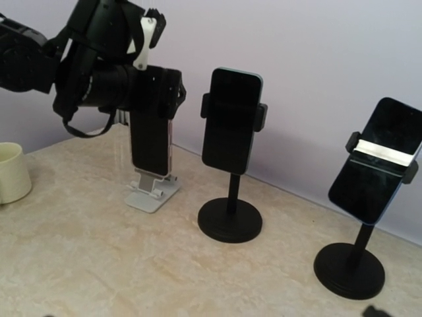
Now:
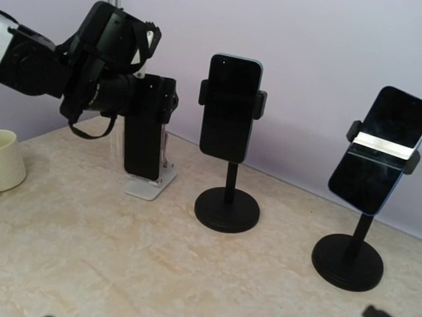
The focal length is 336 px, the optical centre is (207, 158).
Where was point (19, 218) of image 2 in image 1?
[25, 230]
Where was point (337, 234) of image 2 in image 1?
[338, 243]
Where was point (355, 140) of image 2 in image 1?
[355, 149]
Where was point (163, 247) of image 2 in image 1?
[166, 258]
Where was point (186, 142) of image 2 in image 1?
[189, 153]
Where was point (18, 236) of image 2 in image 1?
[24, 247]
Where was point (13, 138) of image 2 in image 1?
[19, 151]
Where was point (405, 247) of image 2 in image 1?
[407, 255]
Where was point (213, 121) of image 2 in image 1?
[215, 133]
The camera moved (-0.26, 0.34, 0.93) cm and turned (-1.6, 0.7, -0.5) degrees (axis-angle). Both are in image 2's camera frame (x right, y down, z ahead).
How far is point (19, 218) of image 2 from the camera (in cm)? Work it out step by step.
Match in image 1: (25, 230)
Lens distortion: too large to triangulate
Depth by eye: about 50.1 cm
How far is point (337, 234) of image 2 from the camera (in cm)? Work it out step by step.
Match in image 1: (338, 243)
Lens distortion: too large to triangulate
Depth by eye: about 52.5 cm
